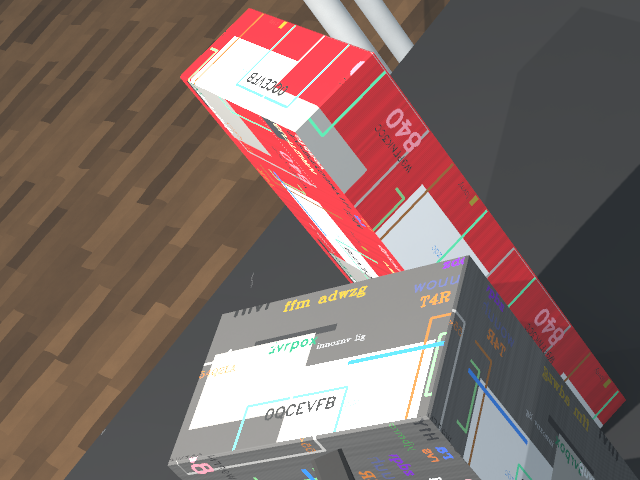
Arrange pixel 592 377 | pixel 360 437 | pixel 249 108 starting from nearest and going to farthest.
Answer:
1. pixel 360 437
2. pixel 249 108
3. pixel 592 377

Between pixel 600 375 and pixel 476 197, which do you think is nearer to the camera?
pixel 476 197

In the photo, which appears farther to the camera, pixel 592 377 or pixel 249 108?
pixel 592 377

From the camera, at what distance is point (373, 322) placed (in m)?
0.474

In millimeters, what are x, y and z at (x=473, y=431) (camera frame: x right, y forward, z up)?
(43, 451, -54)

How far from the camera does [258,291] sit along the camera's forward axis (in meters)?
0.826

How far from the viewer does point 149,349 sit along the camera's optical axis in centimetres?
201.7

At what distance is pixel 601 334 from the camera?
2.180 ft

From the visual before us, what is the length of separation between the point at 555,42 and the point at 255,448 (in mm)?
421

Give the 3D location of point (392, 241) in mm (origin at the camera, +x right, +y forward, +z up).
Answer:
(25, 552, -1)

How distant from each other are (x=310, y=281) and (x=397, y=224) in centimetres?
25.8

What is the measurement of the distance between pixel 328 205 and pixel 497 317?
0.112 metres

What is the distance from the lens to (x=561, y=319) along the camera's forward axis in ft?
1.974

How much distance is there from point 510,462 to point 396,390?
0.145ft

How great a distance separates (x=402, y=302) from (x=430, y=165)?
9.1 cm

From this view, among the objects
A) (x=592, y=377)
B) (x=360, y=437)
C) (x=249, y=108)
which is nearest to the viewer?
(x=360, y=437)

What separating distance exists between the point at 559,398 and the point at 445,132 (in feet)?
1.134

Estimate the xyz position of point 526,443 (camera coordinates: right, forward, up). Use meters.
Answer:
(0.061, 0.475, -0.060)

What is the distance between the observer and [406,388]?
445mm

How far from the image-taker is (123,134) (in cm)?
246.0

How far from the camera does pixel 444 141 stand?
0.823 meters

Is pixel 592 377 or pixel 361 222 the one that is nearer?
pixel 361 222

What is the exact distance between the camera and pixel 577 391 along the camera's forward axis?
616 mm
